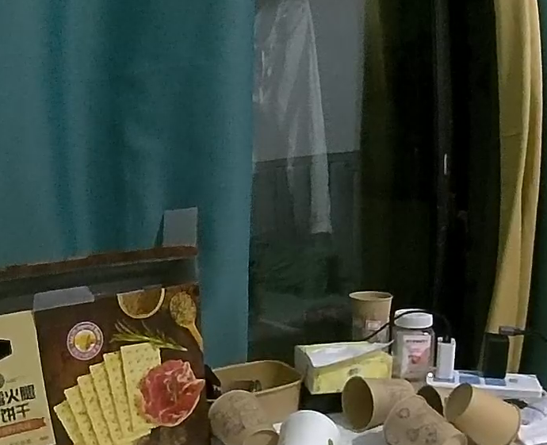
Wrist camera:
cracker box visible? yes
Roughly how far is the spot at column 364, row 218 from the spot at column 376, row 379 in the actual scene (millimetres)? 877 mm
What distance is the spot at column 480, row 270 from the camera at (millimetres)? 1188 mm
